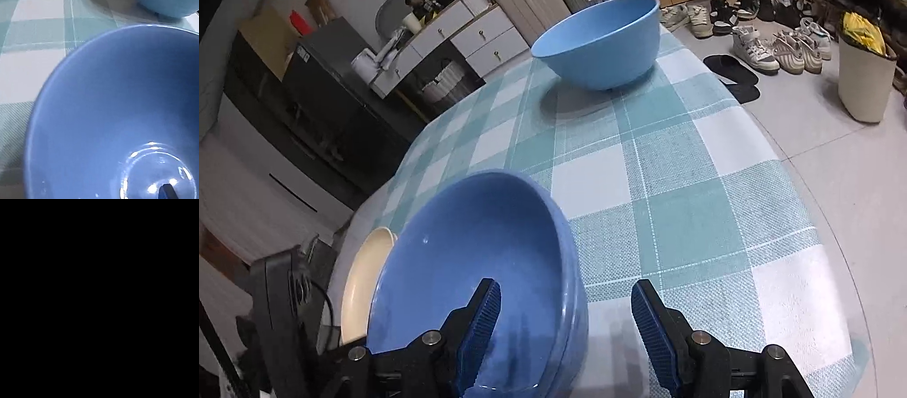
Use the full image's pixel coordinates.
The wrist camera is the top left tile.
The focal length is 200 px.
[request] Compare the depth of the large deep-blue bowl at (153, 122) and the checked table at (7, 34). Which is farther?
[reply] the checked table
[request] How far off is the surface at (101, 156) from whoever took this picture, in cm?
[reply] 11.7 cm
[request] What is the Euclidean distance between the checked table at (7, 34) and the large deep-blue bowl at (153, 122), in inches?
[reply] 8.4 in
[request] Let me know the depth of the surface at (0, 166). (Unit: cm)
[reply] 13.9 cm
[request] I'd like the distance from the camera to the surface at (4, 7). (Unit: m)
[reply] 0.279 m
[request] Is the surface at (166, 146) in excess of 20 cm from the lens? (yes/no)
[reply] no
